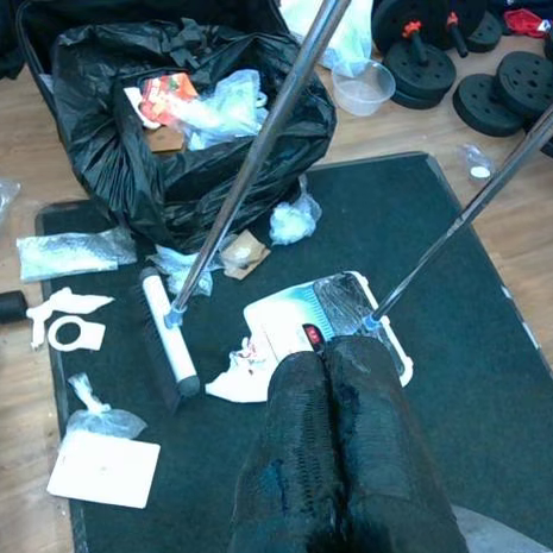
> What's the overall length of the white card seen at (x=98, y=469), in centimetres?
My estimate is 15 cm.
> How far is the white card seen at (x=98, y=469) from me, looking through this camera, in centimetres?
Roughly 73 cm.
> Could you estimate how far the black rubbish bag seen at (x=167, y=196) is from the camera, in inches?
The black rubbish bag seen at (x=167, y=196) sits about 32 in away.
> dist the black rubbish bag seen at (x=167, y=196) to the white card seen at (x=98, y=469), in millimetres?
Around 445 mm, point to point.
